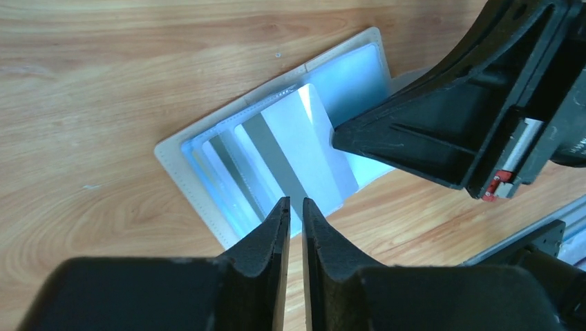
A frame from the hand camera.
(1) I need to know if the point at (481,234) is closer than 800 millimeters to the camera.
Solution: Yes
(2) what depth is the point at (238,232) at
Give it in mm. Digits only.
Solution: 198
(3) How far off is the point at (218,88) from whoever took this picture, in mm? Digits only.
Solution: 170
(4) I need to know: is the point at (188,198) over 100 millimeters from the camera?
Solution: Yes
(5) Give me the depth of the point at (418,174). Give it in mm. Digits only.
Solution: 179
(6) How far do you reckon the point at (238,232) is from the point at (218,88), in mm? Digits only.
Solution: 92
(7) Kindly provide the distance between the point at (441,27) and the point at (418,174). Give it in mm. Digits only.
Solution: 129
